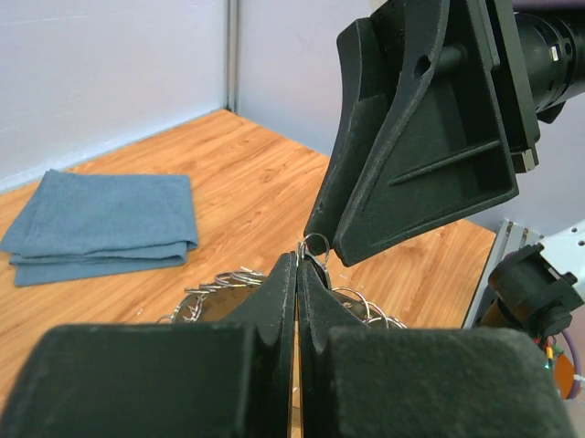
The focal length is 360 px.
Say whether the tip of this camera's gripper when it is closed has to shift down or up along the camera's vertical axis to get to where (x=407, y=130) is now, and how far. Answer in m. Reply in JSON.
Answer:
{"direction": "up", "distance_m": 0.054}

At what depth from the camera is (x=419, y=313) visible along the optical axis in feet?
1.679

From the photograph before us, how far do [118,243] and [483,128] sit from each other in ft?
1.643

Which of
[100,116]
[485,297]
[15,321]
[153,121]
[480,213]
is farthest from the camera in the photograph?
[153,121]

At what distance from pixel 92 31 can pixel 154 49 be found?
13.0cm

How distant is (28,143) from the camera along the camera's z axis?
60.4cm

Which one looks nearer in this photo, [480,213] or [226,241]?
[226,241]

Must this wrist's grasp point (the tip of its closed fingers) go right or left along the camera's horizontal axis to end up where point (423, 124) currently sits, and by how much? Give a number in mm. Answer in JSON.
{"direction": "right", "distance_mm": 50}

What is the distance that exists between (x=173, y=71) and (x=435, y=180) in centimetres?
78.4

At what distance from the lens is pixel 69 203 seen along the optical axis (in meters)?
0.552

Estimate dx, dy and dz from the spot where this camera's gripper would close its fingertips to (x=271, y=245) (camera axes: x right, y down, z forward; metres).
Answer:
(-0.041, 0.018, 0.427)

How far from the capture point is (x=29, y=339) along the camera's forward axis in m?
0.407

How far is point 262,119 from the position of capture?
0.945 meters

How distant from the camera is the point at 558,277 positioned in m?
0.386

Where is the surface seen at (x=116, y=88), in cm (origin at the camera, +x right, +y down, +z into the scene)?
(-35.4, -26.2, 68.9)

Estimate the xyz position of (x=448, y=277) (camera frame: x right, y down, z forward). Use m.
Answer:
(0.243, 0.090, 0.575)

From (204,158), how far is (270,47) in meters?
0.316

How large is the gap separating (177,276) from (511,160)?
17.92 inches

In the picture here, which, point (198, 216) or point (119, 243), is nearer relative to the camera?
point (119, 243)

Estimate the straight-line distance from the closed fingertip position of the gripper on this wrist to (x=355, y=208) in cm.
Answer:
3.5

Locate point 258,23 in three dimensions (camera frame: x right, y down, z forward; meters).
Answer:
(-0.092, -0.459, 0.815)

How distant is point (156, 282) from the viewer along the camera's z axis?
1.611 ft

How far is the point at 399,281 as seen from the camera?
1.817 feet

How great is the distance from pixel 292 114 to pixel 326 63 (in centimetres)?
15.6

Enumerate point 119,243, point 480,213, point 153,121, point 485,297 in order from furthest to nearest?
point 153,121, point 480,213, point 485,297, point 119,243

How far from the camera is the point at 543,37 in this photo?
0.161 metres

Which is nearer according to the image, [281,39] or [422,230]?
[422,230]
